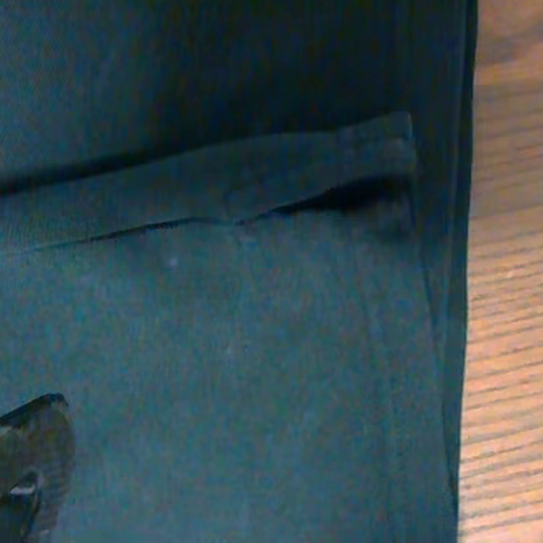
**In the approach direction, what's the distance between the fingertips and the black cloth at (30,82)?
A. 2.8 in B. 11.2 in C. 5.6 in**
A. 2.8 in

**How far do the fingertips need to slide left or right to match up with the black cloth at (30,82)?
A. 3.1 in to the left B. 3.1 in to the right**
A. 3.1 in to the left

